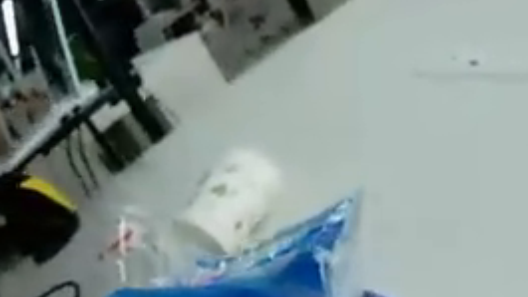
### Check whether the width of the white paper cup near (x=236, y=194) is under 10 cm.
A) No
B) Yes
B) Yes

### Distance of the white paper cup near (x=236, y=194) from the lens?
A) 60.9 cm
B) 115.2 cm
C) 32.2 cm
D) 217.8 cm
C) 32.2 cm

